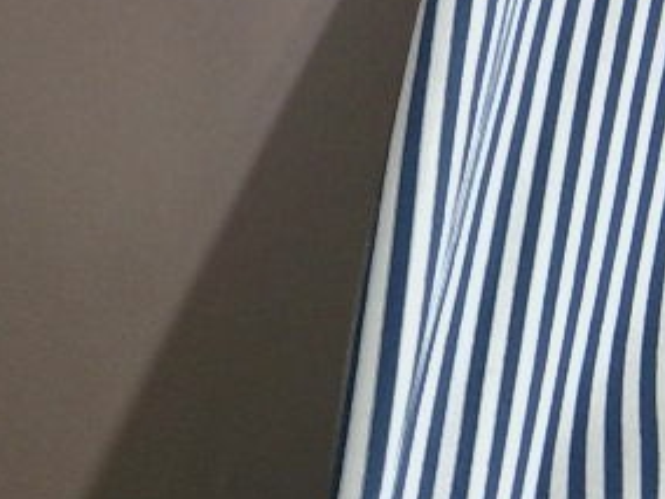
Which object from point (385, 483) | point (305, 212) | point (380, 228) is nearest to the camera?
point (385, 483)

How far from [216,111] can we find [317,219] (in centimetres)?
3.1

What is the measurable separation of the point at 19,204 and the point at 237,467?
6.9cm

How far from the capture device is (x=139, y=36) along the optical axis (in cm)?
22.4

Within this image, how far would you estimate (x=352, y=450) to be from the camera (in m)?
0.19

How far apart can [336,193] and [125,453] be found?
6.9 cm

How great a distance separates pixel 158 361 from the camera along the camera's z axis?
0.22 metres

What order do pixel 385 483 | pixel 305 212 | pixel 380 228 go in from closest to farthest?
pixel 385 483
pixel 380 228
pixel 305 212

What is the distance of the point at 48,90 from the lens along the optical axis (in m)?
0.22

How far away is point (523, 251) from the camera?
8.96 inches

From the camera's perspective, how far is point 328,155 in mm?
231

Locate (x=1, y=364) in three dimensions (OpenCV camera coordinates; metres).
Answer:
(-0.066, 0.023, 0.212)

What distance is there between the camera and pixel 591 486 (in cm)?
22.3

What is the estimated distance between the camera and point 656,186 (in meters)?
0.24

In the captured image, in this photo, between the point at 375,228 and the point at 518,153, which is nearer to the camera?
the point at 375,228

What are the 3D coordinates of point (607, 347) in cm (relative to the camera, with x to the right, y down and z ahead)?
(5.6, 2.0, 23.0)

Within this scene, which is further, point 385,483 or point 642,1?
point 642,1

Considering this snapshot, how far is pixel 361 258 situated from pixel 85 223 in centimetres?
5.8

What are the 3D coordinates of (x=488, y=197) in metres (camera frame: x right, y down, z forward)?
(0.032, -0.011, 0.227)

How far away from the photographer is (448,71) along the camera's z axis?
0.22 meters

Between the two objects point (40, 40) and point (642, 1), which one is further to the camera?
point (642, 1)

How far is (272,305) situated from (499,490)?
2.26 inches

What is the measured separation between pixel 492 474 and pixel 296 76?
9.0cm
